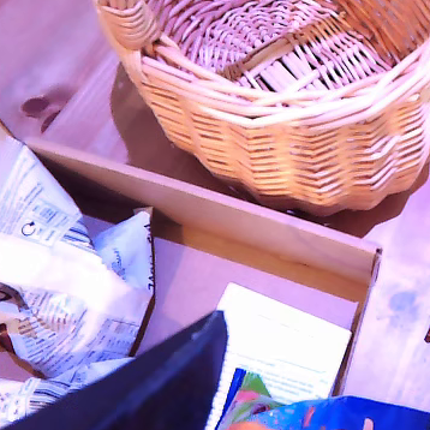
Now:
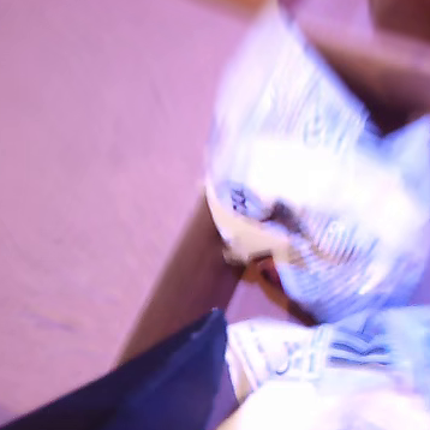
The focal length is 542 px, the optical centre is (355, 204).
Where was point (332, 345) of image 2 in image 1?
[35, 393]
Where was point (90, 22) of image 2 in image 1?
out of view
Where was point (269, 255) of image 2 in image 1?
[4, 328]
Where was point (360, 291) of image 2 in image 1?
[73, 350]
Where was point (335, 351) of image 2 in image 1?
[36, 397]
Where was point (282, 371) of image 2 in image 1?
out of view
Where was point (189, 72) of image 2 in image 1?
out of view
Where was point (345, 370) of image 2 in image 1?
hidden
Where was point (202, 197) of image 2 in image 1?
out of view
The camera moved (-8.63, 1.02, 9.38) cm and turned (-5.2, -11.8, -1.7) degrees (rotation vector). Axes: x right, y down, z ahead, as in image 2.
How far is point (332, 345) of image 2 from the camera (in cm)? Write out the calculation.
Match in image 1: (35, 393)
Lens distortion: small
With the camera's turn undone = (35, 393) rotated by (5.2, 11.8, 1.7) degrees = (173, 318)
Disparity in x = 173 - 332 = -159 px
Pixels from centre = 173 - 355 = -182 px
Depth = (focal length * move right - pixels from centre * move ahead) / disparity = (542 * (-8.63) - (-182) * 9.38) / (-159) = (-4677.46 - (-1707.16)) / (-159) = -2970.3 / (-159) = 18.7 cm
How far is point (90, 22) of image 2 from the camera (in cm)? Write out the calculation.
Match in image 1: out of view, so can't triangulate
Depth by eye ≈ 21.3 cm
